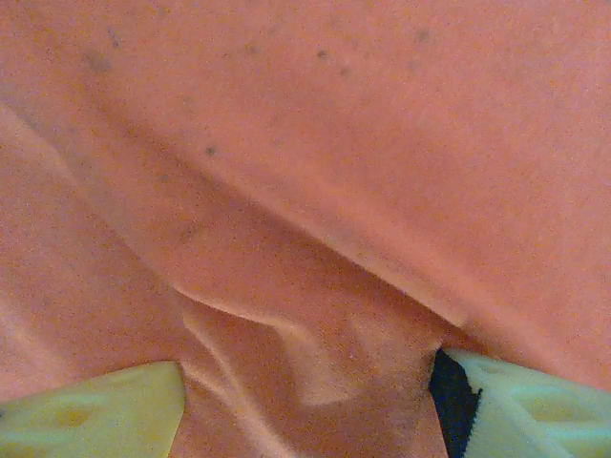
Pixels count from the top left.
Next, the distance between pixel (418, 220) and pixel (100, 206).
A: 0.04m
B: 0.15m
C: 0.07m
C
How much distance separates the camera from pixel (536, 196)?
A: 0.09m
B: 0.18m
A
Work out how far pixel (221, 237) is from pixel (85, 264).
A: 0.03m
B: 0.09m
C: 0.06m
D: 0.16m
A
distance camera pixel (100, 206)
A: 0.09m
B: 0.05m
A
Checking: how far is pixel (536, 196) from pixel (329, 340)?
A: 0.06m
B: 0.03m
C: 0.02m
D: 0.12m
A
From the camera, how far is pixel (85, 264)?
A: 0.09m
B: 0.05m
A
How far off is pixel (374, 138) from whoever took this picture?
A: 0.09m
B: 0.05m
A
